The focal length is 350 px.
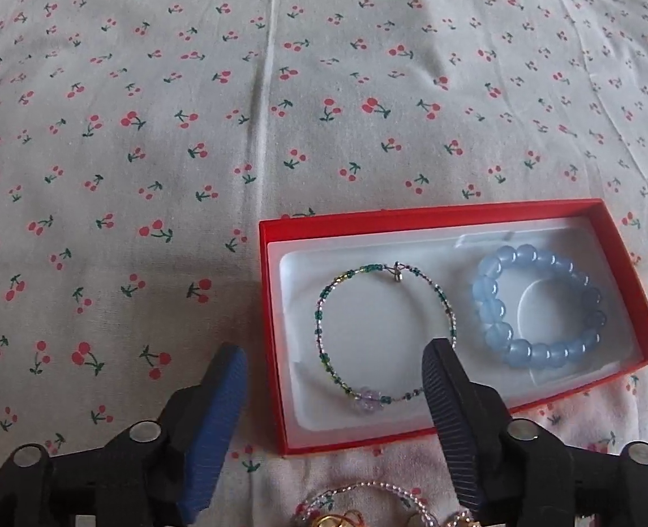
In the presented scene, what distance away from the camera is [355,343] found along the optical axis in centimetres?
16.6

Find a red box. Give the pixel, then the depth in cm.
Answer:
(429, 212), 17.6 cm

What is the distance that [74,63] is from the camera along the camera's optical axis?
26.2cm

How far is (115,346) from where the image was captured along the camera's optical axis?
0.183 m

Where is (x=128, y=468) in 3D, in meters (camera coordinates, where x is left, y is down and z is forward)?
(0.037, 0.040, 0.066)

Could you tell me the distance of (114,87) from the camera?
0.252m

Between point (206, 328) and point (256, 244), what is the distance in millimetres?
52

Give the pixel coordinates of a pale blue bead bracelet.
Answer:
(542, 308)

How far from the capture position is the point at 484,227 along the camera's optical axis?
189 millimetres

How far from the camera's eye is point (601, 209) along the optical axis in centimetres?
18.4

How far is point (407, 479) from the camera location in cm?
17.5

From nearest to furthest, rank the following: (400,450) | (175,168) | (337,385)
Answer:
(337,385), (400,450), (175,168)

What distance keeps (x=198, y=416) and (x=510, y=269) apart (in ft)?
0.517

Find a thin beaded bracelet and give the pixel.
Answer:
(386, 337)

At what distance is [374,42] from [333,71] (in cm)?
5.2

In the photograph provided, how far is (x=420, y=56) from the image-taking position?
284mm

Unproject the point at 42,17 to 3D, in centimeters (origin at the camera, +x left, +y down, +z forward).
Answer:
(26.9, -22.4, 27.0)

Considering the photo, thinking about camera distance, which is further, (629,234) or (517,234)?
(629,234)

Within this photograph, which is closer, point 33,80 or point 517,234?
point 517,234

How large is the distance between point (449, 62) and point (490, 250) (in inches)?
7.00
